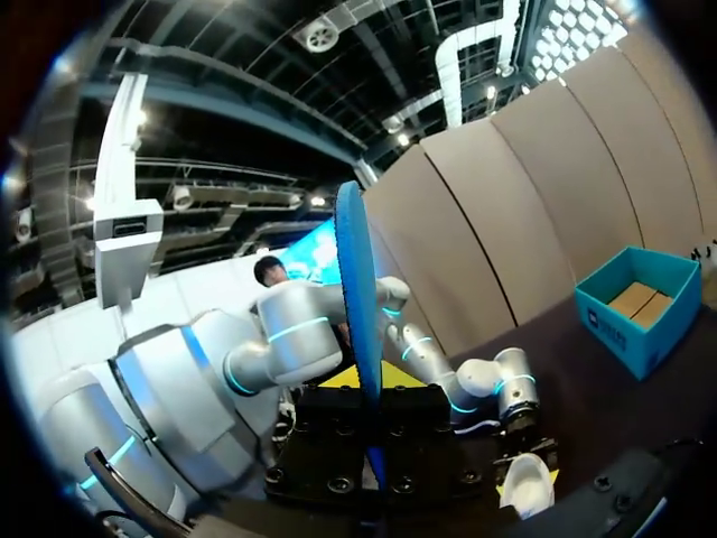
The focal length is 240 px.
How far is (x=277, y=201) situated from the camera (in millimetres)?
5548

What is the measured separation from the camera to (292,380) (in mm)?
380

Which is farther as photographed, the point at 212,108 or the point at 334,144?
the point at 334,144

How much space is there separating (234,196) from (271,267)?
14.158ft

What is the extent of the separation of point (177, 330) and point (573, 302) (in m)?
1.212

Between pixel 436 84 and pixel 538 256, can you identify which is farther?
pixel 436 84

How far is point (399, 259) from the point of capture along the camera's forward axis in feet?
6.726

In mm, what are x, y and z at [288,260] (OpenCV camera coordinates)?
(-821, -146, 2164)

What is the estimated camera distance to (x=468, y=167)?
146.0 cm

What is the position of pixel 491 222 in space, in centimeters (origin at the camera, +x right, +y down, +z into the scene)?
(81.6, -37.1, 147.4)

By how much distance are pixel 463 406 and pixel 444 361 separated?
0.140 m

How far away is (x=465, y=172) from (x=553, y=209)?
0.791 meters

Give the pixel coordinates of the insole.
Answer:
[357,290]

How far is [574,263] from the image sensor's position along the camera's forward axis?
1398 millimetres

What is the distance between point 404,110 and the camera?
15.167 ft

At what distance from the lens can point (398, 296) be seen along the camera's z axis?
715 millimetres

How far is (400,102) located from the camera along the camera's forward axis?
4588 mm

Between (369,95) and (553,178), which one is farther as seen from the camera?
(369,95)
